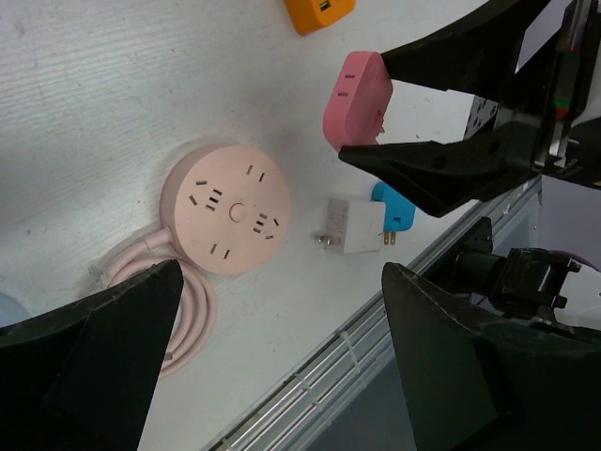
1. Pretend the robot grabs the peach adapter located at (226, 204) and brings it to the pink plug. Does the gripper carry it left or right in the frame?
Right
2. With the peach adapter as the fixed target, is the pink plug moved down or up in the image?
Down
